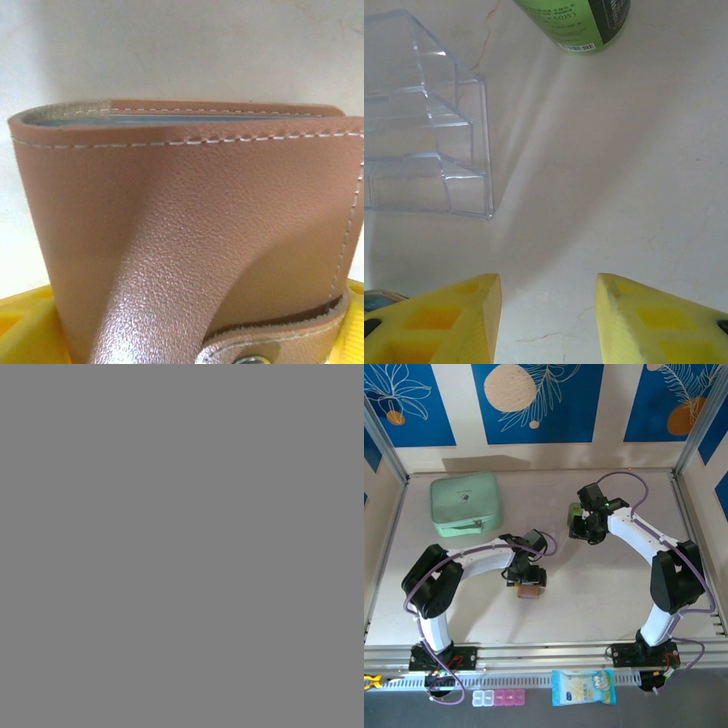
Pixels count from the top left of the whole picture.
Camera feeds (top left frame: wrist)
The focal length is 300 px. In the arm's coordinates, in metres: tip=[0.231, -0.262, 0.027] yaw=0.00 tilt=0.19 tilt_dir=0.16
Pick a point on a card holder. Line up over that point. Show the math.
Card holder: at (197, 227)
Spot straight below the gripper: (196, 270)
Offset right in the picture ≈ -0.005 m
Offset up in the picture ≈ 0.038 m
Picture right, in the arm's axes = (cos(yaw), sin(yaw)) = (cos(0.00), sin(0.00)) = (1.000, 0.000)
Picture up, in the arm's axes = (-sin(yaw), cos(yaw)) = (0.000, 1.000)
Move = offset right × picture right + offset up × picture up = -0.005 × (1.000, 0.000) + 0.038 × (0.000, 1.000) = (-0.005, 0.038) m
New position = tip + move = (0.231, -0.262) + (-0.005, 0.038) = (0.226, -0.224) m
Distance to move = √((-0.005)² + 0.038²) = 0.038 m
Already lined up (within 0.02 m)? 0.038 ≥ 0.02, so no
